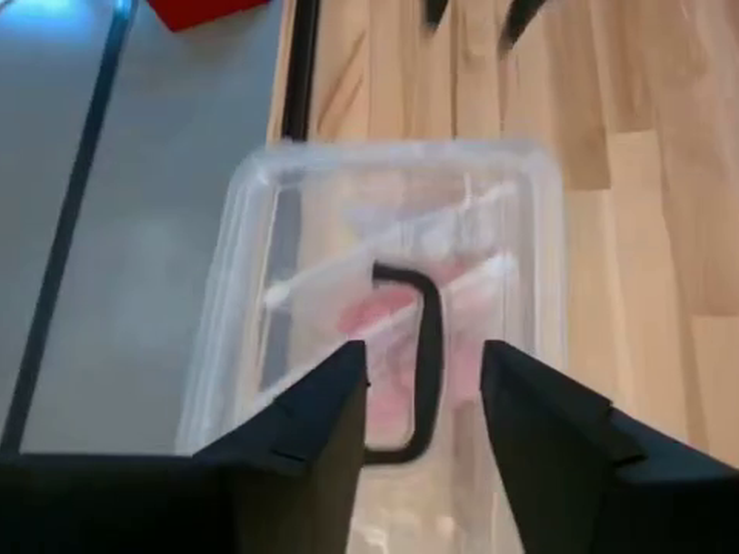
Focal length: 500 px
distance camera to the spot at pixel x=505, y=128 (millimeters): 453
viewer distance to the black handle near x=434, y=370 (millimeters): 247
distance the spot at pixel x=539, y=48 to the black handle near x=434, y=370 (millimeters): 367
